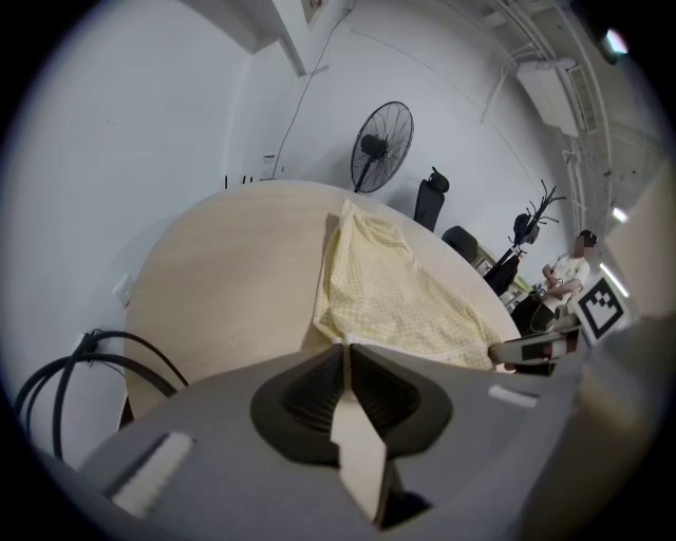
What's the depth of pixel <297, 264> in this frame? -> About 0.215 metres from the camera.
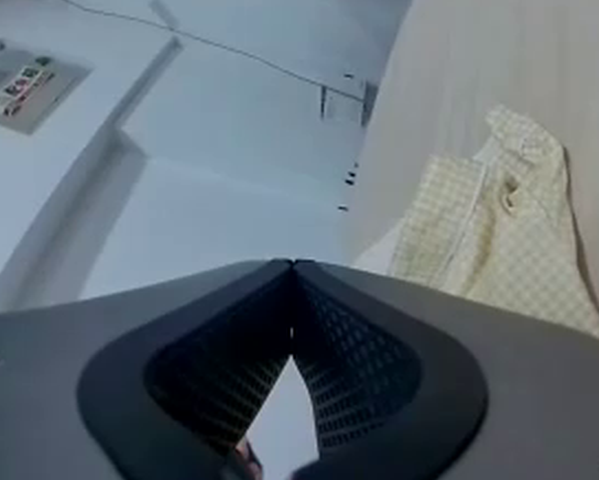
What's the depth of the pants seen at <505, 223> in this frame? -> About 0.222 metres from the camera.
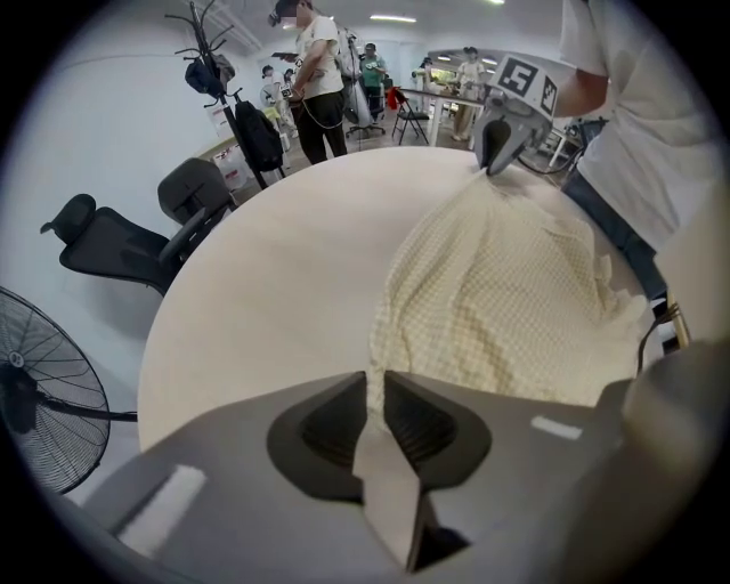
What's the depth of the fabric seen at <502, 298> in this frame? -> About 0.146 metres from the camera.
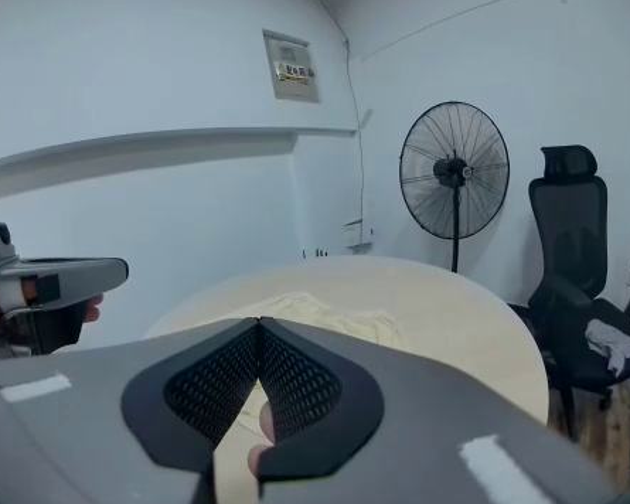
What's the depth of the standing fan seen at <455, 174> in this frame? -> About 1.098 metres from the camera.
